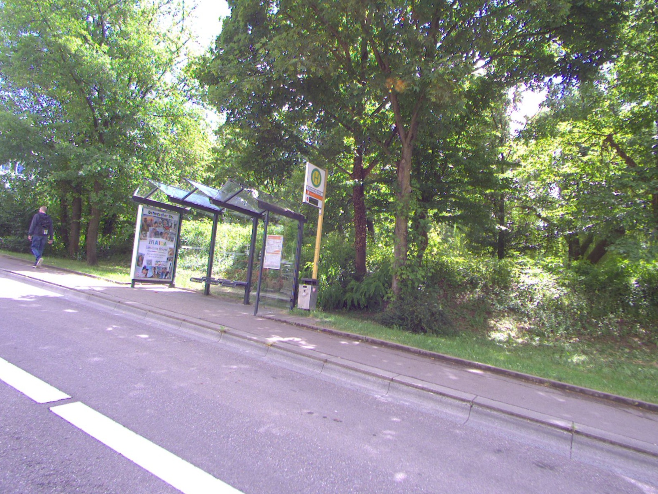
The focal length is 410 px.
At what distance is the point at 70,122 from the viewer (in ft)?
46.0

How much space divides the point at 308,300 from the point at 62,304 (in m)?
5.00

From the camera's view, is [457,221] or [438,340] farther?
[457,221]

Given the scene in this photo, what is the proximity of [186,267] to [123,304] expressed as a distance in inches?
388

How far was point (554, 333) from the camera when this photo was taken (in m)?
10.2

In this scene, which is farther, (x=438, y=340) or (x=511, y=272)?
(x=511, y=272)

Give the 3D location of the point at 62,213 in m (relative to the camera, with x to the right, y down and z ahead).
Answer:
(-13.14, -1.61, 20.22)

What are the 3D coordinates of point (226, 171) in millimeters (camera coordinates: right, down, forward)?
(-8050, -5696, 32111)

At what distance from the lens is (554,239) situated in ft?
69.0

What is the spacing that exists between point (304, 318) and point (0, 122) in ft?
42.3

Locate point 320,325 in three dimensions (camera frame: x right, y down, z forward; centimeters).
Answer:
(-18, 156, 829)

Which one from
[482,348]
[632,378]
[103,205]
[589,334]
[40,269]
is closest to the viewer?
[632,378]

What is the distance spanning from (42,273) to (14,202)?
9.89 m

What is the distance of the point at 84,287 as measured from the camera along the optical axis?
32.0 feet

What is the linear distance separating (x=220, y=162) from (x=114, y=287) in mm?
29586

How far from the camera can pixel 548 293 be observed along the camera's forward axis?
39.5ft

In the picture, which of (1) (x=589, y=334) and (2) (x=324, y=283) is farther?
(2) (x=324, y=283)

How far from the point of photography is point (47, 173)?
15848 millimetres

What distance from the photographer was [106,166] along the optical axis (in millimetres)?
13786

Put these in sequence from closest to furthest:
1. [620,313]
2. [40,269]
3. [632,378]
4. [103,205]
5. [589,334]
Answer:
[632,378] < [589,334] < [620,313] < [40,269] < [103,205]

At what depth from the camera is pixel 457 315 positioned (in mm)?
11414

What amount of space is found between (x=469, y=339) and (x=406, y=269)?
2.28 metres

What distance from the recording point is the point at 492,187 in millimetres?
11479
